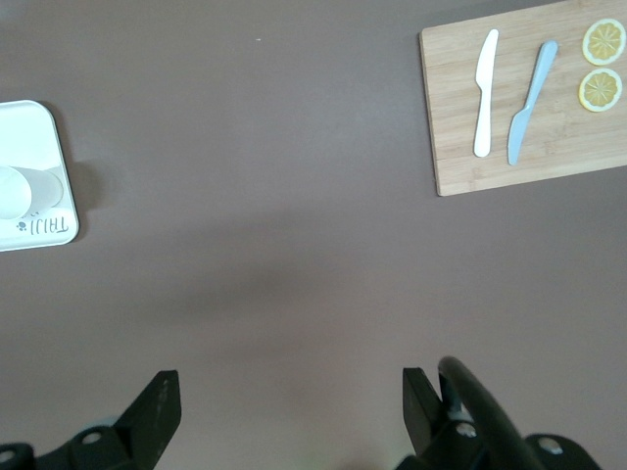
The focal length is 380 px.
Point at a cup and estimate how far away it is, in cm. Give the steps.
Location: (29, 191)
Opposite edges: (31, 169), (31, 212)
Apparent span = 212 - 169 = 43 px
True span: about 6.4 cm
Depth = focal length * true span / apparent span = 380 * 6.4 / 43 = 56.6 cm
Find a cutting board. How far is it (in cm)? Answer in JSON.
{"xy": [569, 139], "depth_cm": 55.3}
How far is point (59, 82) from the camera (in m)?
0.562
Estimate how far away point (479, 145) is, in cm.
55.3
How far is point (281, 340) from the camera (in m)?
0.636
